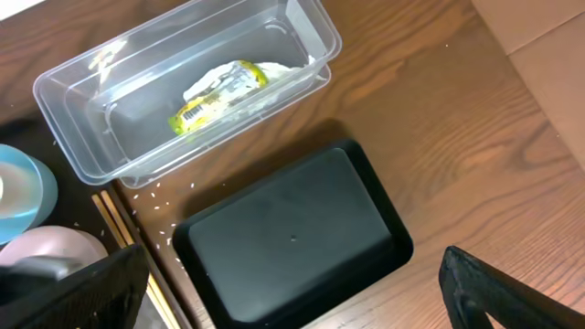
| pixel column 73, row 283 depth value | 6.7 centimeters. |
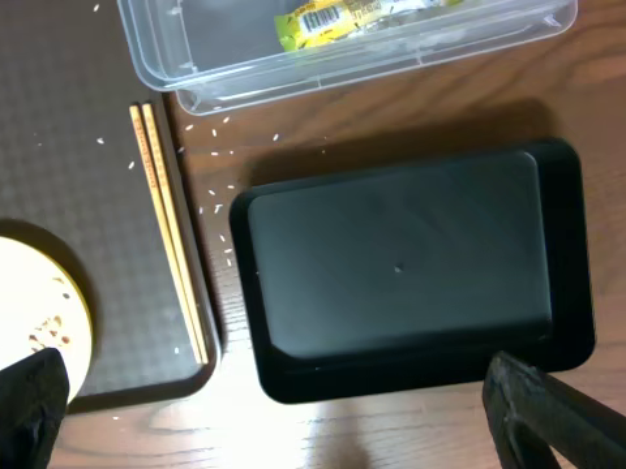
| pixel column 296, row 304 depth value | 38.2 centimeters. |
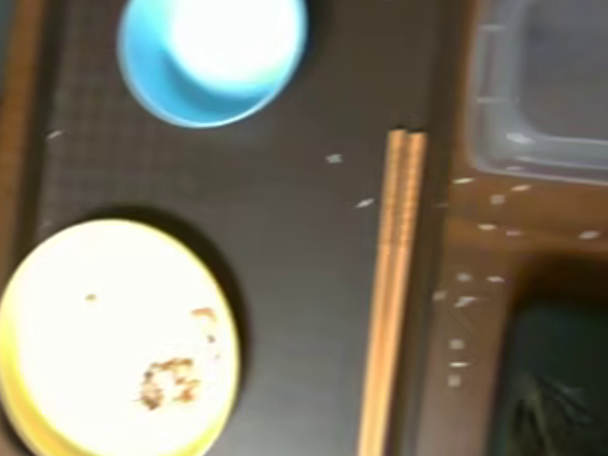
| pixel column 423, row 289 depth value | 38.9 centimeters. |
